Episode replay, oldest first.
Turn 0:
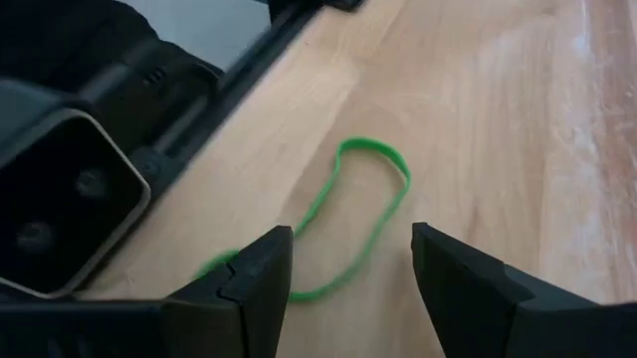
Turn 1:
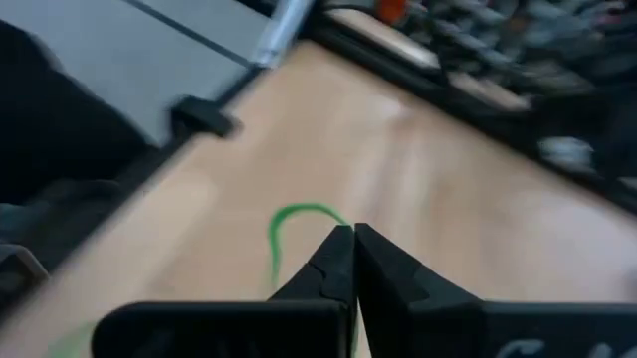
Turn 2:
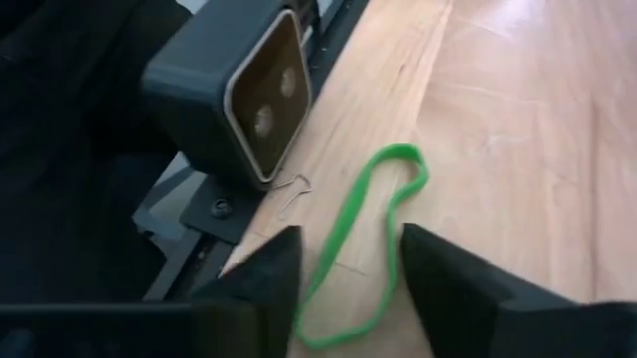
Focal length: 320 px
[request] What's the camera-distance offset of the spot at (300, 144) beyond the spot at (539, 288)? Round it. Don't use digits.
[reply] five centimetres
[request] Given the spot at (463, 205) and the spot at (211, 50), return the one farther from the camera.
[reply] the spot at (463, 205)
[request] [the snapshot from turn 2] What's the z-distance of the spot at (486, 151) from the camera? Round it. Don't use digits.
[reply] eleven centimetres
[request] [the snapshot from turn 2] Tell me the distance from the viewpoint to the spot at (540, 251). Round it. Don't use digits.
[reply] ten centimetres
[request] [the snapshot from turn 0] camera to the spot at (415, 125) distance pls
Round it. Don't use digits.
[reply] fifteen centimetres
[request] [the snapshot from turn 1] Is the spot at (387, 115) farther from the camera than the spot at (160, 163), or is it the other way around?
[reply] the spot at (387, 115)
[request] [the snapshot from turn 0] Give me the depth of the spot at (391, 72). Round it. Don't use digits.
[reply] seventeen centimetres
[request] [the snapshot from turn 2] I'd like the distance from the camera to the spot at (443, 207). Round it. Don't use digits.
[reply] ten centimetres
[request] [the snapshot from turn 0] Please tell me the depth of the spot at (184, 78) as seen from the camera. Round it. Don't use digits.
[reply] fourteen centimetres
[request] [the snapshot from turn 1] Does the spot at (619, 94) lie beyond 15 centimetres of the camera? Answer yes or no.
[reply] yes
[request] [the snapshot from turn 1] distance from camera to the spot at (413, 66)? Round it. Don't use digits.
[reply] forty-six centimetres
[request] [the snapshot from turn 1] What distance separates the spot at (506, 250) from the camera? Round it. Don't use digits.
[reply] thirty-two centimetres
